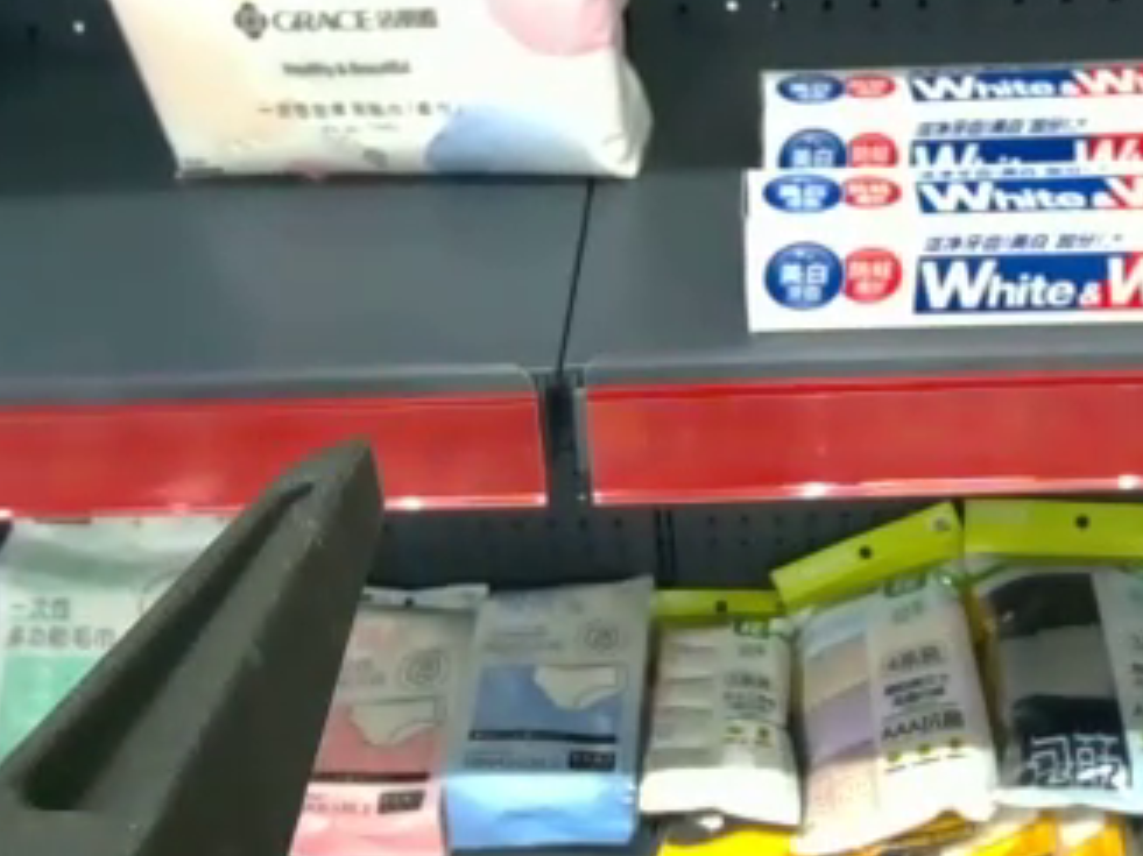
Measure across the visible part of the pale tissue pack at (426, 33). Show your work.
Real size ≈ 19.2 cm
Endpoints: (124, 33), (623, 33)
Size in pixels = 623 - 124 = 499 px
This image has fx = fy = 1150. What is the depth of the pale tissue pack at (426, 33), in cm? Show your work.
Depth = focal length × real size / size in pixels = 1150 × 19.2 / 499 = 44.2 cm
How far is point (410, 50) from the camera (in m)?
0.426
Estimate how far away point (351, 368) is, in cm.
37.2
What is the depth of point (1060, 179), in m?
0.360
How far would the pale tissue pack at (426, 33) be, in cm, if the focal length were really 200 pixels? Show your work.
Depth = focal length × real size / size in pixels = 200 × 19.2 / 499 = 7.7 cm
